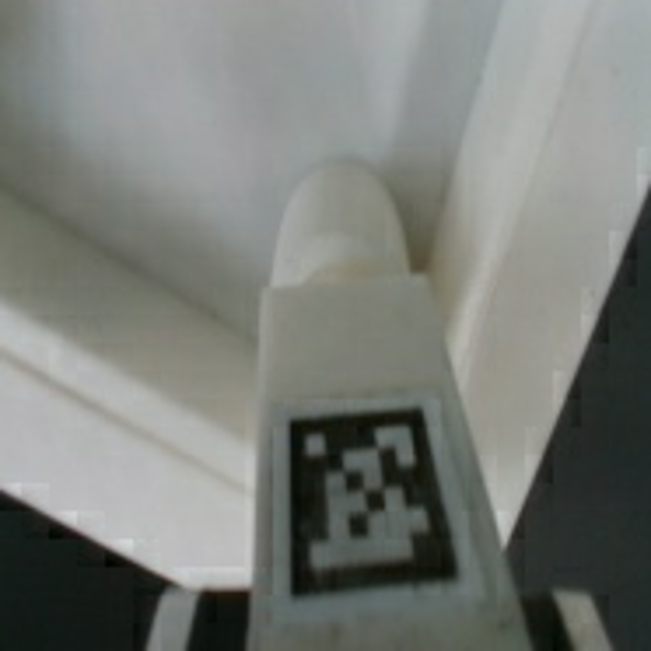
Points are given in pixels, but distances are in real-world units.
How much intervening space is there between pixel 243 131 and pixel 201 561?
0.194 feet

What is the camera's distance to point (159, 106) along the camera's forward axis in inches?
5.19

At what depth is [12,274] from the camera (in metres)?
0.12

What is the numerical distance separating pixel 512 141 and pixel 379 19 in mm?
37

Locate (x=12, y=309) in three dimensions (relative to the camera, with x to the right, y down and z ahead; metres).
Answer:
(-0.068, -0.002, 0.121)

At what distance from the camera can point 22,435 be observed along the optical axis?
0.13 m

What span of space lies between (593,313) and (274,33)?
0.250 ft

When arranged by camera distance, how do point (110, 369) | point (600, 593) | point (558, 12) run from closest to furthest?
point (558, 12) → point (110, 369) → point (600, 593)

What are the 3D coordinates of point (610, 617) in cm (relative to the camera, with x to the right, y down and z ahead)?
(8.8, 5.1, 16.9)

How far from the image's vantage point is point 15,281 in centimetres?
12.5

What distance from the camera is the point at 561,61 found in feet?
0.32

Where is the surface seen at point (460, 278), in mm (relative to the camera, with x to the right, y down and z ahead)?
(28, -6, 114)

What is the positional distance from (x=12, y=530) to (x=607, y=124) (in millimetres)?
171

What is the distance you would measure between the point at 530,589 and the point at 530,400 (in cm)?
6.4

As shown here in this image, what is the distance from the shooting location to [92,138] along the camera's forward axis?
0.441 feet

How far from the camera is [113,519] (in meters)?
0.13

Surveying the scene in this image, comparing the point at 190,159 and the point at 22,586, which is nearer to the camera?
the point at 190,159

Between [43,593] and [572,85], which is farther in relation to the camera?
[43,593]

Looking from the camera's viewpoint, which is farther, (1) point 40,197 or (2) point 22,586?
(2) point 22,586

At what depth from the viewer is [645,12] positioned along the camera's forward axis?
0.314 ft

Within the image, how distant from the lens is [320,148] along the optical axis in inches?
5.22

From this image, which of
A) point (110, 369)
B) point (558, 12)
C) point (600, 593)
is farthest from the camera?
point (600, 593)

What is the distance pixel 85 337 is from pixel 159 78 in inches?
1.47
